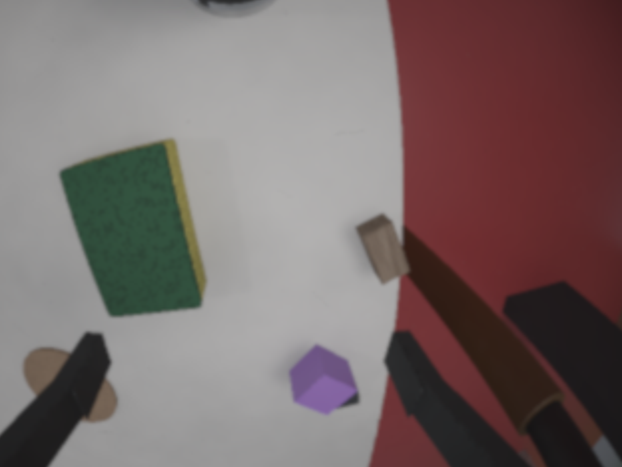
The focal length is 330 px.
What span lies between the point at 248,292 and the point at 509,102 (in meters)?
1.170

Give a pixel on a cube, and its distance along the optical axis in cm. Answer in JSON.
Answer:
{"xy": [321, 380], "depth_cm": 21.7}

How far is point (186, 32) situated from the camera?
15.5cm

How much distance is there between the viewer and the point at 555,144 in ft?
3.497

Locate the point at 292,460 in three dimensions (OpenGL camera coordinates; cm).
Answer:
(-1.1, -24.8, -31.1)

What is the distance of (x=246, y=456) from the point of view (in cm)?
29.7

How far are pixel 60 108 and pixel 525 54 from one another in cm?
132.8

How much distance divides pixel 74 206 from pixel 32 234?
0.073m

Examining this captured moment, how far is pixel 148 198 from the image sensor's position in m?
0.155

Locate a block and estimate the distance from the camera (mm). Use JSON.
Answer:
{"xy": [383, 248], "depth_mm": 204}

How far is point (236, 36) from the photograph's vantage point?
16.1cm

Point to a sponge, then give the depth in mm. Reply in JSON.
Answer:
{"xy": [136, 230], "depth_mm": 160}

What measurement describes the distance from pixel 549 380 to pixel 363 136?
1.457ft

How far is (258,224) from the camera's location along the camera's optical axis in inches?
8.04

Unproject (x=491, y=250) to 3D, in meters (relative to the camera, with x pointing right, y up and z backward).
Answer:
(0.706, -0.050, -1.180)

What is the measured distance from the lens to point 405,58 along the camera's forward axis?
0.876 meters

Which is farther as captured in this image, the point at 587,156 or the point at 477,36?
the point at 587,156

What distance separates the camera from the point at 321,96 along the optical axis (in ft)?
0.600
